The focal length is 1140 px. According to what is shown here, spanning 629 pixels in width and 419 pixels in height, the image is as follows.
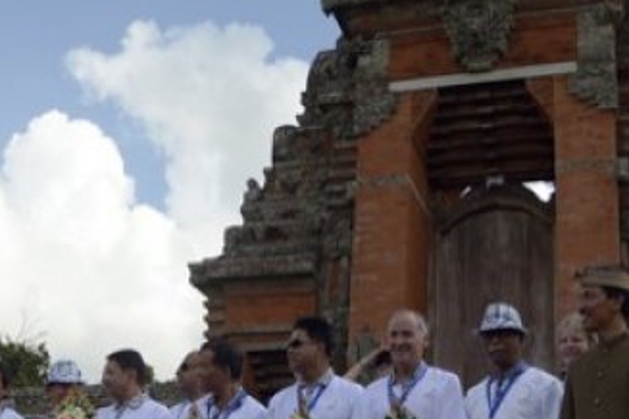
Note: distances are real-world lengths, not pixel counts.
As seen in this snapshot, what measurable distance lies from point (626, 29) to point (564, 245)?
315cm

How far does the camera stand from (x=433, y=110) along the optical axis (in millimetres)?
14632

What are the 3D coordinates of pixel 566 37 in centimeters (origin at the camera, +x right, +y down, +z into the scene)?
(310, -211, 1414)

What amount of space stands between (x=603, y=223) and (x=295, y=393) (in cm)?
758

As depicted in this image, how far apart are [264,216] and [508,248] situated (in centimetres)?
337

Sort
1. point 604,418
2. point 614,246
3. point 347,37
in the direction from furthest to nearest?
1. point 347,37
2. point 614,246
3. point 604,418

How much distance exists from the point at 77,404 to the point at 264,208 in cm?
938

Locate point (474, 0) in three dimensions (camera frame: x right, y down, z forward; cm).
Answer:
(200, -262, 1444)

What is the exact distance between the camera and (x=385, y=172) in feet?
47.0

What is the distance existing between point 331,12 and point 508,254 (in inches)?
157

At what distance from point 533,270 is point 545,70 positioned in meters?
2.49

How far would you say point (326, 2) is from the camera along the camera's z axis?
50.0ft

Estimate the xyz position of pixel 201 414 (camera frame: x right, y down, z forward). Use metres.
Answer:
(-0.68, 1.22, 6.71)

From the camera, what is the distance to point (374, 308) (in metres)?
13.8

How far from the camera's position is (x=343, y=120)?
15.2m

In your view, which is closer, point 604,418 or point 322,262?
point 604,418

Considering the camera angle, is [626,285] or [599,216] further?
[599,216]

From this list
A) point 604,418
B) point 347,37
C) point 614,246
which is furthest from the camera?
point 347,37

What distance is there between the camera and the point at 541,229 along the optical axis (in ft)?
47.6

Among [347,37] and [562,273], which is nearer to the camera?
[562,273]

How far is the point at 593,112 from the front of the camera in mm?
13683

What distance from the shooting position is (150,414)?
275 inches

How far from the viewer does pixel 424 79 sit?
14.6 m
